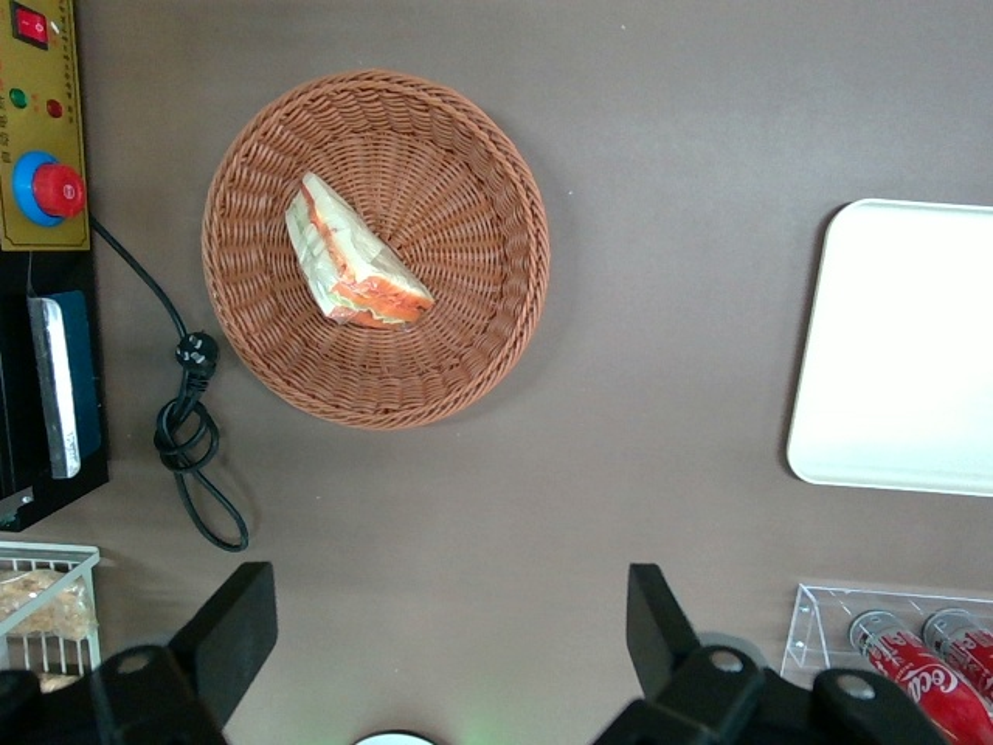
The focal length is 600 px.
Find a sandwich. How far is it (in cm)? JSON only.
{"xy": [356, 259], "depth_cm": 43.4}
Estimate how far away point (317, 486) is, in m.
0.604
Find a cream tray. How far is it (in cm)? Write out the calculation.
Pixel: (906, 349)
Edge pixels: (888, 488), (907, 202)
Span in the image = sqrt((907 - 888)**2 + (488 - 202)**2) = 287 px
Actual span ~ 26.6 cm
Distance from the camera = focal length * actual span / span in the image = 600 * 26.6 / 287 = 55.6 cm
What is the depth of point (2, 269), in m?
0.447
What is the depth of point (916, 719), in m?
0.089
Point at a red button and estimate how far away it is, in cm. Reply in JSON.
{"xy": [61, 191], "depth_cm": 47.6}
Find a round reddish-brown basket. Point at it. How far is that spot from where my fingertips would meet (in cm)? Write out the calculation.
Where the fingertips would meet: at (456, 573), depth ~ 16.3 cm
Round reddish-brown basket: at (466, 173), depth ~ 51.9 cm
Ahead = object depth - fingertip depth = 51.9 - 16.3 = 35.6 cm
Right of the fingertips ~ -1.8 cm
Down from the fingertips ~ -23.1 cm
Total distance = sqrt(ahead**2 + right**2 + down**2) = sqrt(35.6**2 + (-1.8)**2 + (-23.1)**2) = 42.5 cm
